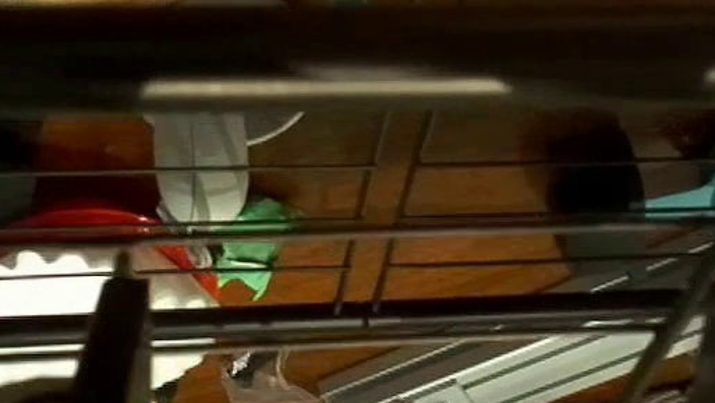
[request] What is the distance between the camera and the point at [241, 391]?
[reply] 0.746 meters or so.
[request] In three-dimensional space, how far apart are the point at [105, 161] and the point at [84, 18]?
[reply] About 0.428 meters.
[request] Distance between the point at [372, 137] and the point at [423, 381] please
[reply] 0.240 meters
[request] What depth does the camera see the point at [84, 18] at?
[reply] Its depth is about 0.128 meters.
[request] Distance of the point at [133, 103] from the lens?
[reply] About 0.132 meters.
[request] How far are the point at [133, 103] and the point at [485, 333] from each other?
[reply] About 0.385 meters apart.
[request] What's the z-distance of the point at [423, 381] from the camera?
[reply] 0.751 meters or so.
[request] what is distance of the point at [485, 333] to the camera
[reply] 0.499 meters.
